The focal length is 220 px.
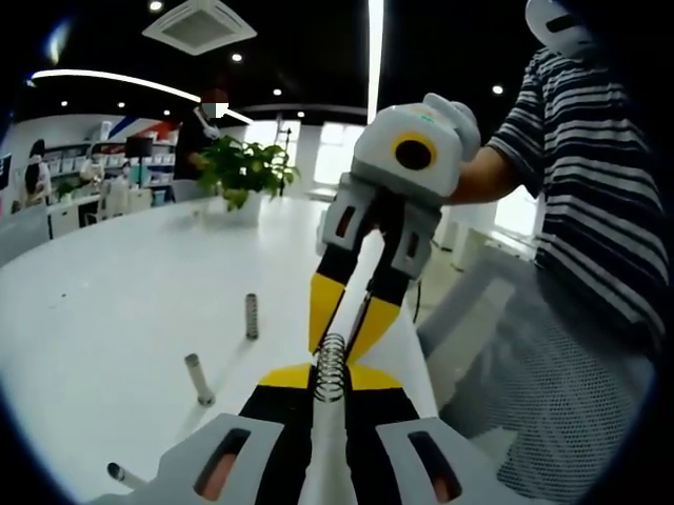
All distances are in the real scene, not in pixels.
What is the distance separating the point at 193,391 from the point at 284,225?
72.9 centimetres

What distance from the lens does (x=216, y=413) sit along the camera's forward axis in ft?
0.453

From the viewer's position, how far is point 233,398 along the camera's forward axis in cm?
16.0

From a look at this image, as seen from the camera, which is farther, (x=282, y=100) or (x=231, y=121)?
(x=231, y=121)

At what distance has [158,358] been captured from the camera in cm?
16.9

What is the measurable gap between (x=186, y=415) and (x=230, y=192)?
677 millimetres

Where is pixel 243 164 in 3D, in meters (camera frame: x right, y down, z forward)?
(-0.301, -0.325, 0.660)

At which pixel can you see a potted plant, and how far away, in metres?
(248, 168), 0.666 metres

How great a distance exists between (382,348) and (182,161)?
1.475 metres

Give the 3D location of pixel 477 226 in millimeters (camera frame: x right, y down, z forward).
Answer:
(2728, -651, 3555)

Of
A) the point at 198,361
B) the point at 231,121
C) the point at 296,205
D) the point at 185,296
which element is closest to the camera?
the point at 198,361

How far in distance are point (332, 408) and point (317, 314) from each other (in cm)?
11.2

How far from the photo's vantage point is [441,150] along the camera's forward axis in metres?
0.112

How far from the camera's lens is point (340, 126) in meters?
4.304

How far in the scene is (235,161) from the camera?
65.1 cm

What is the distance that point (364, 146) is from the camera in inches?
5.17

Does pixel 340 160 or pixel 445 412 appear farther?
pixel 340 160

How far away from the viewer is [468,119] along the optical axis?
0.112m
